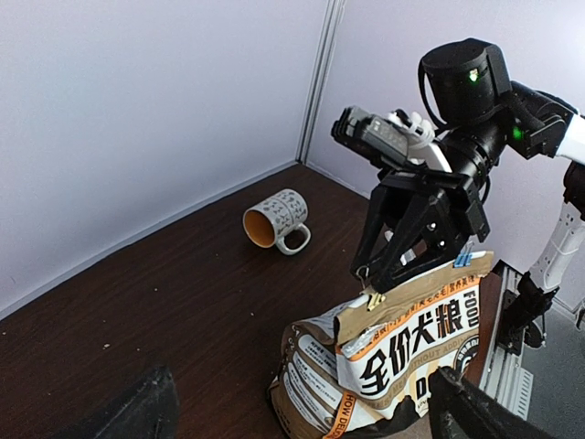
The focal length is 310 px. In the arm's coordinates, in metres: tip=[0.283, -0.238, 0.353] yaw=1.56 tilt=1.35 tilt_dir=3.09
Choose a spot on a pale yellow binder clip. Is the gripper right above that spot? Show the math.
Pale yellow binder clip: pixel (371, 298)
Where the gripper would land: below the image
Error right in the image: about 0.069 m
Error up in the image: about 0.114 m
Image right, in the arm's axes = (cos(yaw), sin(yaw)) = (cos(1.56), sin(1.56)) = (0.011, 1.000)
Image up, in the arm's axes = (-sin(yaw), cos(yaw)) = (-1.000, 0.011)
Move = error right * image right + error up * image up = 0.069 * (0.011, 1.000) + 0.114 * (-1.000, 0.011) = (-0.113, 0.070) m
Goal = tip + move = (0.283, -0.238) + (-0.113, 0.070) = (0.170, -0.168) m
Distance to move = sqrt((-0.113)^2 + 0.070^2) = 0.133 m
Lined up (within 0.02 m)? 0.133 >= 0.02, so no
